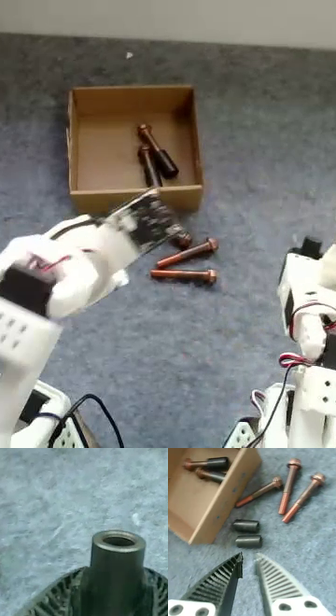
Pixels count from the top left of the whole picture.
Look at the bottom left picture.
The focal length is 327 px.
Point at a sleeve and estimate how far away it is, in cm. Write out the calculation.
Location: (115, 582)
Endpoints: (82, 577), (142, 593)
Span in pixels = √((142 − 82)² + (593 − 577)²) = 62 px
Physical span ≈ 2.1 cm
Depth = focal length × physical span / span in pixels = 327 × 2.1 / 62 = 11.1 cm
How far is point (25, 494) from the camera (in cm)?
23.4
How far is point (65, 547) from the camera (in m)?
0.218
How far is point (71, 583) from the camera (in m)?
0.110
